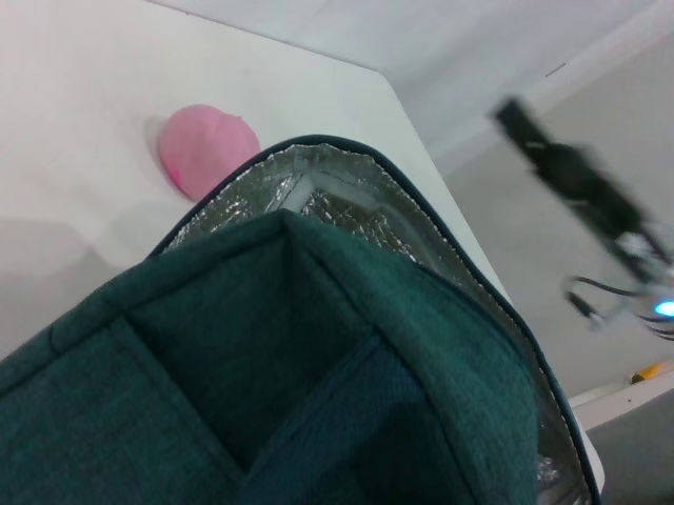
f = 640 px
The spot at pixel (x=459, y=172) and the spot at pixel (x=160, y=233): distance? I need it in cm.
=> Roughly 128.6cm in a straight line.
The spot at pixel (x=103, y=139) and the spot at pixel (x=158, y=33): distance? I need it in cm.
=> Roughly 14.0cm in a straight line.
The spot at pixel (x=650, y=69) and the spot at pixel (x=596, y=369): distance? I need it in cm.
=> Roughly 69.6cm in a straight line.
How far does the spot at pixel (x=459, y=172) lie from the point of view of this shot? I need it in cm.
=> About 157.8cm from the camera.
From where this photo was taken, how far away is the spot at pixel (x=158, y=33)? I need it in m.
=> The spot at pixel (x=158, y=33) sits about 0.481m away.
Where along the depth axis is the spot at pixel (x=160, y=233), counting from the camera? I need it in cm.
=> About 37.8cm from the camera.
